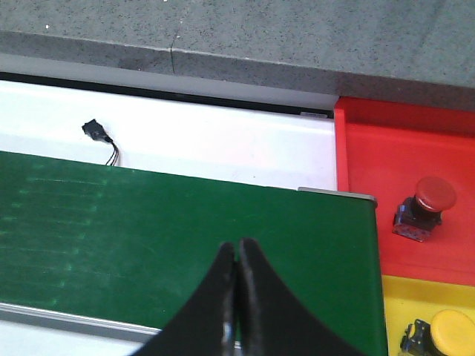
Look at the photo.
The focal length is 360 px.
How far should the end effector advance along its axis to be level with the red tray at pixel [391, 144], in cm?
36.9
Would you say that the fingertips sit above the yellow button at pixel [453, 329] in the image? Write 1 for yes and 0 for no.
1
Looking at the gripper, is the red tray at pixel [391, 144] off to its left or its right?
right
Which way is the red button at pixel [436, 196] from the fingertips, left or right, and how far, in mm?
193 to the right
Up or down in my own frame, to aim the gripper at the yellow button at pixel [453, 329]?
down
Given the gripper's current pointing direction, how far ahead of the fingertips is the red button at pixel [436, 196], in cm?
22.3
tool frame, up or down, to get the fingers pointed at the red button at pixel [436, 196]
down
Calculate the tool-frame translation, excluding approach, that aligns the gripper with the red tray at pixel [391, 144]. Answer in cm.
20.8 to the right, 6.8 down
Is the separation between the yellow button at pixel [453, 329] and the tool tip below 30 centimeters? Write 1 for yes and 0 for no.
1
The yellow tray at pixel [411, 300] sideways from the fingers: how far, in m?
0.174 to the right
